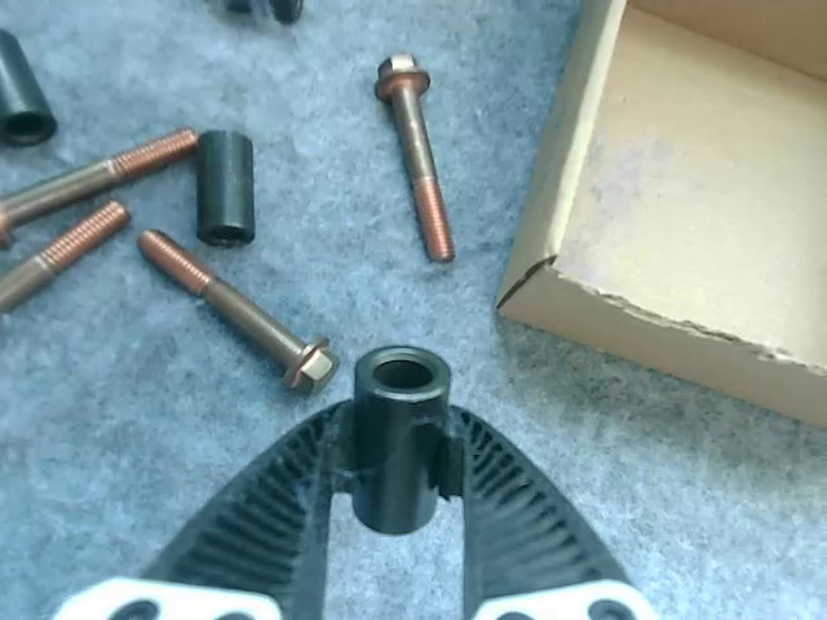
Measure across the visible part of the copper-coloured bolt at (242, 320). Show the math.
Physical span: about 7.1 cm
Edge pixels: (148, 260), (329, 377)
Span in pixels = sqrt((329 - 148)^2 + (377 - 260)^2) = 216 px
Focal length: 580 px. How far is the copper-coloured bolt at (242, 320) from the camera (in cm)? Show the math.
Distance = focal length * physical span / span in pixels = 580 * 7.1 / 216 = 19.1 cm
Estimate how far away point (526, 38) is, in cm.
23.7
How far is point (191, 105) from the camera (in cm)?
20.6
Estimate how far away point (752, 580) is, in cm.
19.0
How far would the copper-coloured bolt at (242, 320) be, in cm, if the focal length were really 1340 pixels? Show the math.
Distance = focal length * physical span / span in pixels = 1340 * 7.1 / 216 = 44.0 cm
